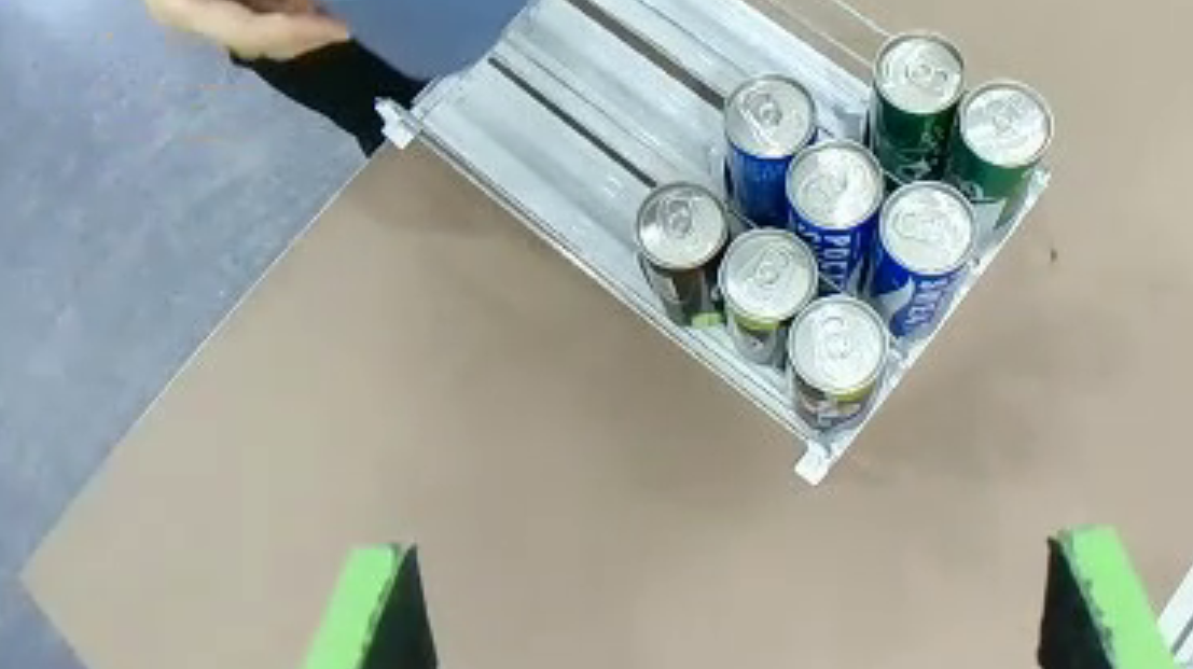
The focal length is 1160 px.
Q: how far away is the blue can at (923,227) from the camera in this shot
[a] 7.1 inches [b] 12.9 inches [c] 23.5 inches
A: [c]
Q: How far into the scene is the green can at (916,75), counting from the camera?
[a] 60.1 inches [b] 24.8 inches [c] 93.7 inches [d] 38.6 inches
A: [b]
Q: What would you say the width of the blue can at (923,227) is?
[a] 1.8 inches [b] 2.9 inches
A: [a]
